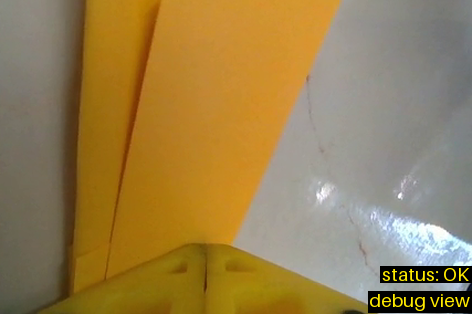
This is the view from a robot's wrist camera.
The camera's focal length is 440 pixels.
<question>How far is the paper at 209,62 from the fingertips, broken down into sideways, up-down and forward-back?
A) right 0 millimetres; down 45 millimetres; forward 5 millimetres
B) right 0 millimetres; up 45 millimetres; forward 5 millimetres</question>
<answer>B)</answer>
